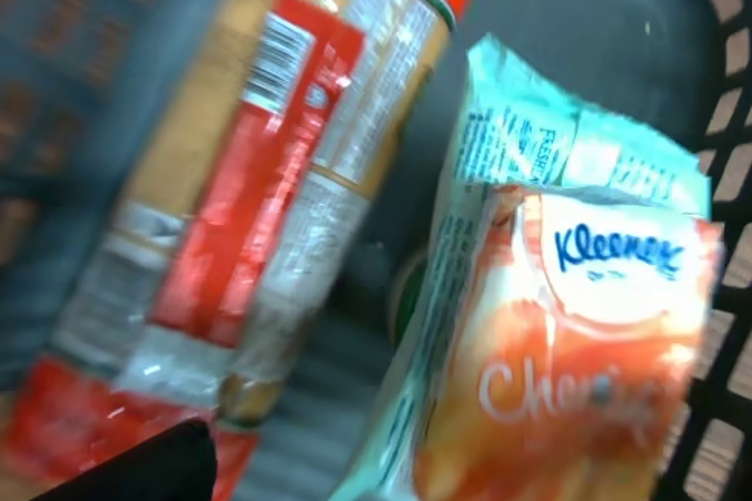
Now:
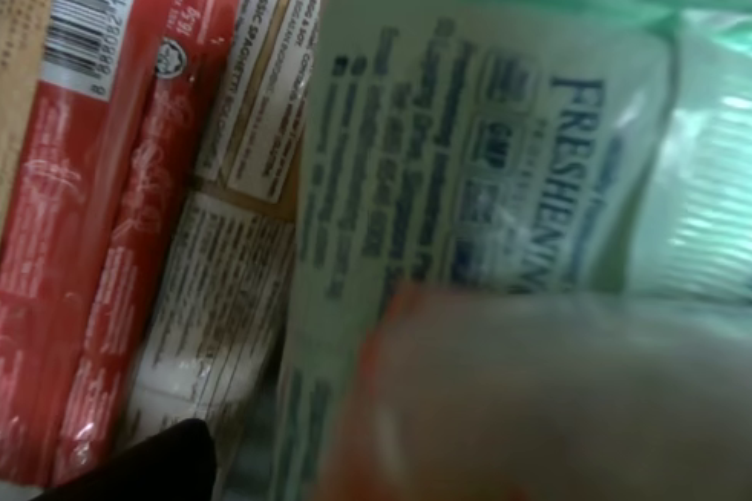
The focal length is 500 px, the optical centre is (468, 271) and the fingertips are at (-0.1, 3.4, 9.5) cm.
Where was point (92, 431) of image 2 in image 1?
[240, 308]
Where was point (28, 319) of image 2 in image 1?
[216, 235]
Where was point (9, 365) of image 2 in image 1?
[203, 262]
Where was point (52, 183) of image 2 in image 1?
[240, 157]
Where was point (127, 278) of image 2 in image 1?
[273, 217]
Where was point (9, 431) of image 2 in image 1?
[197, 302]
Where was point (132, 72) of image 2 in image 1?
[295, 101]
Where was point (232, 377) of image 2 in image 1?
[315, 290]
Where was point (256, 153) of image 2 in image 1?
[350, 153]
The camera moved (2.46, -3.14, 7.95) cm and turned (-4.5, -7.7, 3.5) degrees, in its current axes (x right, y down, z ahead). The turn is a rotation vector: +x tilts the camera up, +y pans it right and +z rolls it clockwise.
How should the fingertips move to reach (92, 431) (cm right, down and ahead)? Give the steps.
Match in image 1: (240, 308)
Lens distortion: small
With the camera's turn undone = (240, 308) rotated by (4.5, 7.7, -3.5) degrees = (319, 279)
Parallax in x = 319 − 92 = 227 px
Pixels from centre = 319 − 468 = -149 px
Depth = (focal length × move right − pixels from centre × move ahead) ÷ parallax = (500 × 2.46 − (-149) × 7.95) ÷ 227 = (1230 − (-1184.55)) ÷ 227 = 2414.55 ÷ 227 = 10.6 cm
Right of the camera = (x − centre x) × depth ÷ focal length = (92 − 468) × 10.6 ÷ 500 = -8.0 cm
Down from the camera = (y − centre y) × depth ÷ focal length = (431 − 271) × 10.6 ÷ 500 = 3.4 cm
From the fingertips = (right, down, depth) − fingertips = (-8.0, 3.4, 10.6) − (-0.1, 3.4, 9.5) = (-7.9, 0.0, 1.1) cm
Between the fingers? no
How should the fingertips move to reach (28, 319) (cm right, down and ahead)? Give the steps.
Match in image 1: (216, 235)
Lens distortion: small
With the camera's turn undone = (216, 235) rotated by (4.5, 7.7, -3.5) degrees = (291, 211)
Parallax in x = 291 − 28 = 263 px
Pixels from centre = 291 − 468 = -177 px
Depth = (focal length × move right − pixels from centre × move ahead) ÷ parallax = (500 × 2.46 − (-177) × 7.95) ÷ 263 = (1230 − (-1407.15)) ÷ 263 = 2637.15 ÷ 263 = 10.0 cm
Right of the camera = (x − centre x) × depth ÷ focal length = (28 − 468) × 10.0 ÷ 500 = -8.8 cm
Down from the camera = (y − centre y) × depth ÷ focal length = (319 − 271) × 10.0 ÷ 500 = 1.0 cm
From the fingertips = (right, down, depth) − fingertips = (-8.8, 1.0, 10.0) − (-0.1, 3.4, 9.5) = (-8.7, -2.4, 0.5) cm
Between the fingers? no
